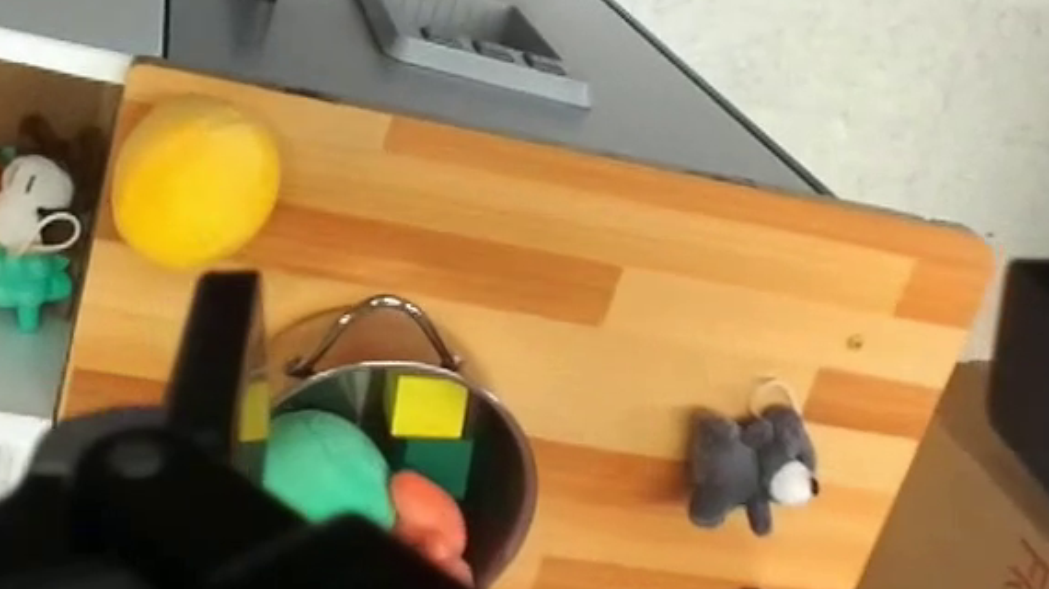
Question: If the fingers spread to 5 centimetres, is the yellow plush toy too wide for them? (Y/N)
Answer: Y

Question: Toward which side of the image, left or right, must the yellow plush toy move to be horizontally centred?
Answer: right

